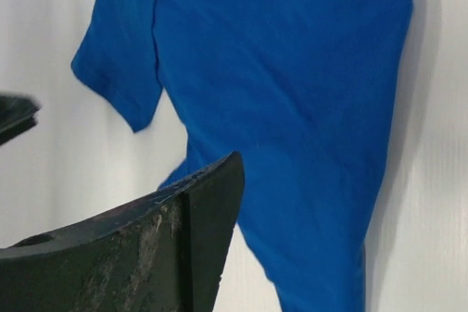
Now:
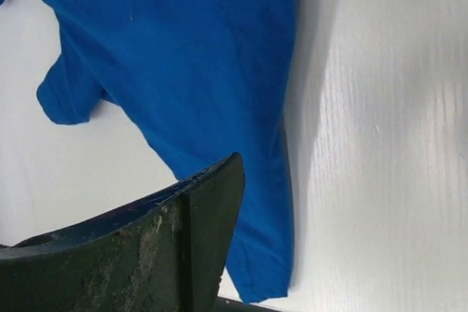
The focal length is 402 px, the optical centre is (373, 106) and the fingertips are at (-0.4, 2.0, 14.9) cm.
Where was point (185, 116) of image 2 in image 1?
[287, 225]
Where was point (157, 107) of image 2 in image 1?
[263, 216]
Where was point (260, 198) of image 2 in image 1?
[342, 304]
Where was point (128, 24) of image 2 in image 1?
[254, 149]
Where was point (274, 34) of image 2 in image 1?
[371, 169]
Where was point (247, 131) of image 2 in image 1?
[339, 243]
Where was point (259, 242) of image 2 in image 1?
out of view
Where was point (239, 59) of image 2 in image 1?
[340, 185]
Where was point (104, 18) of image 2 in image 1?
[232, 138]
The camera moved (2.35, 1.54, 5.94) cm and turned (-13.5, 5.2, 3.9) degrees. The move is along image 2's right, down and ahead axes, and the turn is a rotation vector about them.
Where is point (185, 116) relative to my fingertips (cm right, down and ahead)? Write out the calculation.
Match in image 1: (287, 225)
Lens distortion: small
Corrected for the turn = (287, 225) rotated by (13.5, -5.2, -3.9) degrees = (257, 135)
Disparity in x = 257 - 185 = 72 px
Pixels from centre = 257 - 373 = -116 px
Depth = (focal length * move right - pixels from centre * move ahead) / disparity = (402 * 2.35 - (-116) * 5.94) / 72 = (944.7 - (-689.04)) / 72 = 1633.74 / 72 = 22.7 cm
Right of the camera = (x - centre x) * depth / focal length = (185 - 373) * 22.7 / 402 = -10.6 cm
Down from the camera = (y - centre y) * depth / focal length = (116 - 106) * 22.7 / 402 = 0.6 cm
Offset = (right, down, depth) - fingertips = (-10.6, 0.6, 22.7) - (-0.4, 2.0, 14.9) = (-10.2, -1.4, 7.8) cm
Between the fingers? no
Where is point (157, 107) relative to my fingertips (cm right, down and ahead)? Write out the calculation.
Match in image 1: (263, 216)
Lens distortion: small
Corrected for the turn = (263, 216) rotated by (13.5, -5.2, -3.9) degrees = (232, 129)
Disparity in x = 232 - 157 = 75 px
Pixels from centre = 232 - 373 = -141 px
Depth = (focal length * move right - pixels from centre * move ahead) / disparity = (402 * 2.35 - (-141) * 5.94) / 75 = (944.7 - (-837.54)) / 75 = 1782.24 / 75 = 23.8 cm
Right of the camera ≈ -13.0 cm
Down from the camera ≈ 0.1 cm
Offset = (right, down, depth) - fingertips = (-13.0, 0.1, 23.8) - (-0.4, 2.0, 14.9) = (-12.6, -1.9, 8.9) cm
Between the fingers? no
